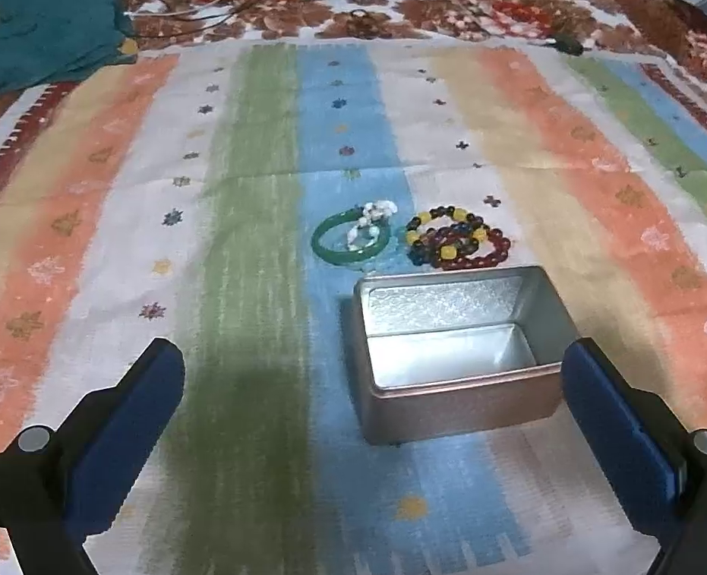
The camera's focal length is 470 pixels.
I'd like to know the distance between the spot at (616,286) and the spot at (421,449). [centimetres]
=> 25 centimetres
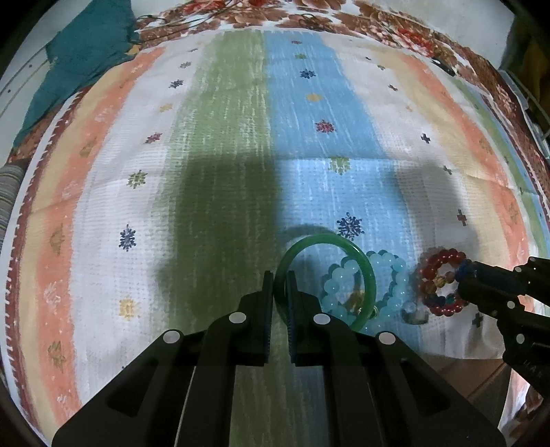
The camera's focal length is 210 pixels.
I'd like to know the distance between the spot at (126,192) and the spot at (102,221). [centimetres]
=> 4 centimetres
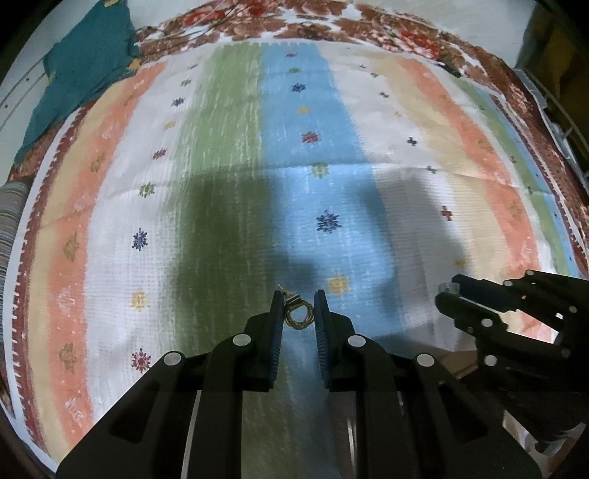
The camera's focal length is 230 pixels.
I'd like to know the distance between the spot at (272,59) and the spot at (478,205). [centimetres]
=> 42 centimetres
